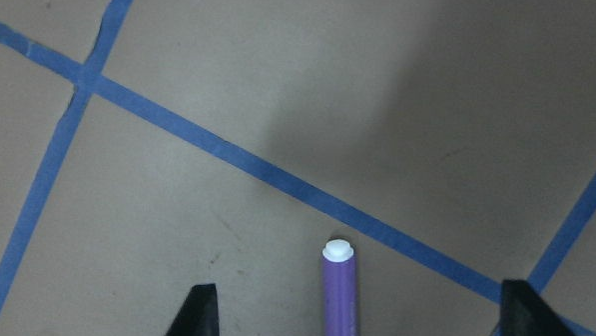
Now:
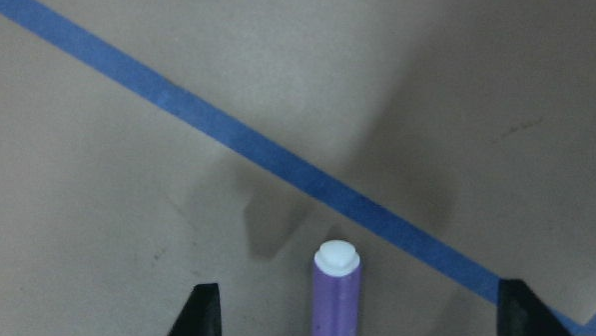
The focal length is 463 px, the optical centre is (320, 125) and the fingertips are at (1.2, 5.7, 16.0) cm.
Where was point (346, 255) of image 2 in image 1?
[344, 247]
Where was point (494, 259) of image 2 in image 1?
[447, 246]
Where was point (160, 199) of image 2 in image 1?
[214, 219]
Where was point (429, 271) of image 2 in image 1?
[404, 258]
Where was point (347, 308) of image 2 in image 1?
[347, 286]
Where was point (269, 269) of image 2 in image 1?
[291, 265]
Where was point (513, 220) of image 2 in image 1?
[456, 217]
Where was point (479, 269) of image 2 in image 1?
[438, 254]
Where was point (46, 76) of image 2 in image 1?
[139, 140]
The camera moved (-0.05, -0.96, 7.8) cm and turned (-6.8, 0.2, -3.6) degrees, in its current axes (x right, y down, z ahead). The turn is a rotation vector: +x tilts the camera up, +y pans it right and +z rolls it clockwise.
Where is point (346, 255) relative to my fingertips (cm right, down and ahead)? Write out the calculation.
Same point in image 1: (344, 247)
Lens distortion: small
Corrected for the turn = (344, 247) rotated by (6.8, -0.2, 3.6) degrees = (336, 191)
Disparity in y = 191 - 255 = -64 px
Pixels from centre = 191 - 125 = 66 px
Depth = (focal length × move down - pixels from centre × move ahead) / disparity = (463 × (-0.96) - 66 × 7.8) / (-64) = (-444.48 - 514.8) / (-64) = -959.28 / (-64) = 15.0 cm
Right of the camera = (x - centre x) × depth / focal length = (346 - 320) × 15.0 / 463 = 0.8 cm
Down from the camera = (y - centre y) × depth / focal length = (255 - 125) × 15.0 / 463 = 4.2 cm
From the fingertips = (right, down, depth) - fingertips = (0.8, 4.2, 15.0) - (1.2, 5.7, 16.0) = (-0.4, -1.5, -1.0) cm
Between the fingers? maybe
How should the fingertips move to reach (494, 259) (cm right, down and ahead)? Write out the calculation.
Same point in image 1: (447, 246)
Lens distortion: small
Corrected for the turn = (447, 246) rotated by (6.8, -0.2, 3.6) degrees = (436, 196)
Disparity in y = 196 - 259 = -63 px
Pixels from centre = 196 - 125 = 71 px
Depth = (focal length × move down - pixels from centre × move ahead) / disparity = (463 × (-0.96) - 71 × 7.8) / (-63) = (-444.48 - 553.8) / (-63) = -998.28 / (-63) = 15.8 cm
Right of the camera = (x - centre x) × depth / focal length = (494 - 320) × 15.8 / 463 = 5.9 cm
Down from the camera = (y - centre y) × depth / focal length = (259 - 125) × 15.8 / 463 = 4.6 cm
From the fingertips = (right, down, depth) - fingertips = (5.9, 4.6, 15.8) - (1.2, 5.7, 16.0) = (4.7, -1.1, -0.2) cm
Between the fingers? maybe
